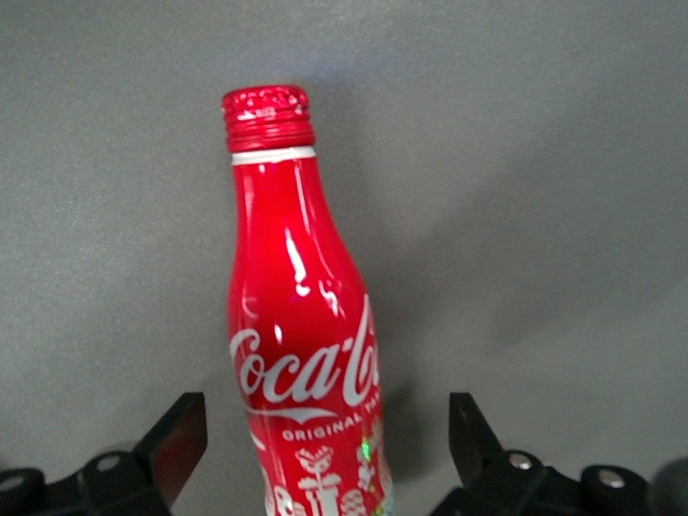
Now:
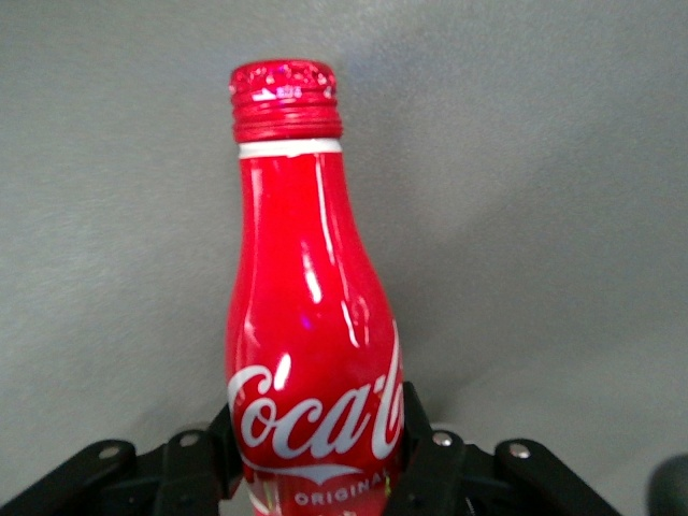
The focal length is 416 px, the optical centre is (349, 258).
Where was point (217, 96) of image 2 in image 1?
[207, 99]
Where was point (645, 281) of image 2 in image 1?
[599, 257]
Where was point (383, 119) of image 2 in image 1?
[357, 117]
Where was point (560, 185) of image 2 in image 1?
[520, 172]
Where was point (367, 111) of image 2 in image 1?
[342, 109]
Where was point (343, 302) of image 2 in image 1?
[320, 279]
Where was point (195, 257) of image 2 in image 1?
[192, 245]
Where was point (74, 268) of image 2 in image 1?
[83, 258]
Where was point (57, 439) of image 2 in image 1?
[74, 412]
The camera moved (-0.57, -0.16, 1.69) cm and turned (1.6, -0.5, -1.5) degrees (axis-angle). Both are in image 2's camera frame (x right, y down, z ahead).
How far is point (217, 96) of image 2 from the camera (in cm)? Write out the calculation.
Same point in image 1: (207, 99)
Lens distortion: small
With the camera's turn undone = (207, 99) rotated by (-1.6, 0.5, 1.5) degrees = (216, 109)
Shift in y = 109 − 96 = 13 px
Pixels from centre = 109 − 258 = -149 px
Depth = (focal length × move down − pixels from centre × move ahead) / shift = (416 × (-0.16) − (-149) × 1.69) / 13 = (-66.56 − (-251.81)) / 13 = 185.25 / 13 = 14.2 cm
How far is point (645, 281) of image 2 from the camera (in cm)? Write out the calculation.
Same point in image 1: (599, 257)
Lens distortion: small
With the camera's turn undone = (599, 257) rotated by (-1.6, 0.5, 1.5) degrees = (604, 275)
Shift in x = 604 − 645 = -41 px
Pixels from centre = 604 − 349 = 255 px
Depth = (focal length × move right − pixels from centre × move ahead) / shift = (416 × (-0.57) − 255 × 1.69) / (-41) = (-237.12 − 430.95) / (-41) = -668.07 / (-41) = 16.3 cm
